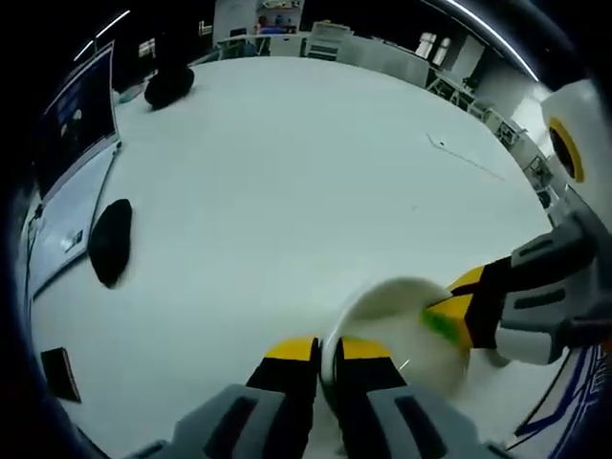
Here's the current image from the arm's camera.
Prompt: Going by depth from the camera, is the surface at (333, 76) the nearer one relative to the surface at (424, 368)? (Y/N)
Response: N.

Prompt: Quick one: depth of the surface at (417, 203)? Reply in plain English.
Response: The surface at (417, 203) appears at a camera distance of 23 cm.

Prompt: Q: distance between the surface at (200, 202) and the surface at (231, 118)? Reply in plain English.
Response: Between the surface at (200, 202) and the surface at (231, 118), the distance is 18 cm.

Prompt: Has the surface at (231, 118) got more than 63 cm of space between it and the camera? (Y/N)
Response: N.

